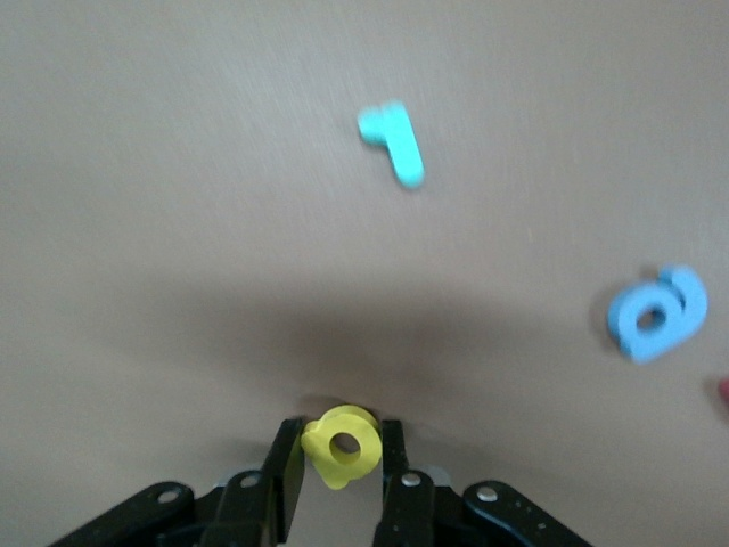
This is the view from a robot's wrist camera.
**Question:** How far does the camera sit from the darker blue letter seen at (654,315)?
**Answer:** 0.158 meters

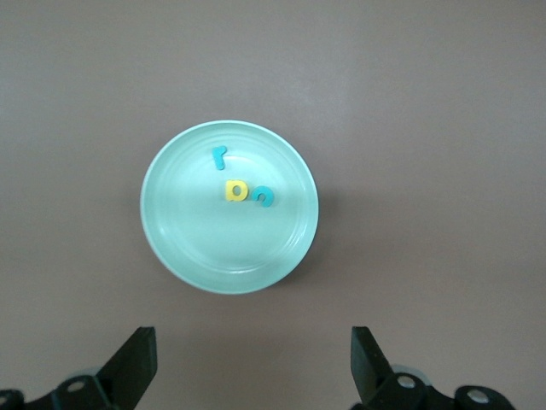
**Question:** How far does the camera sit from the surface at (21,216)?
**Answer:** 0.396 meters

